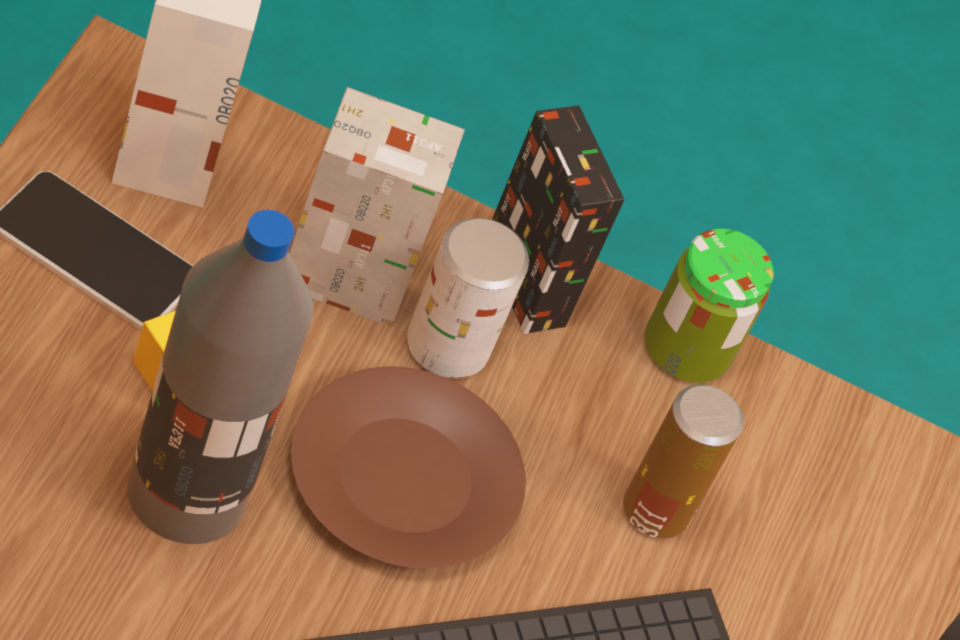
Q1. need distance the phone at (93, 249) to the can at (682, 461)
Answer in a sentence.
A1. They're about 0.47m apart.

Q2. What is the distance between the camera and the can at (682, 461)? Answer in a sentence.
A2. The camera is 2.11m from the can at (682, 461).

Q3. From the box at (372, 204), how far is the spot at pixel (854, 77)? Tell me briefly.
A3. Somewhere around 1.64m.

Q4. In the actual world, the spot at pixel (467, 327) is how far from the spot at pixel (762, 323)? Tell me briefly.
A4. roughly 1.27m

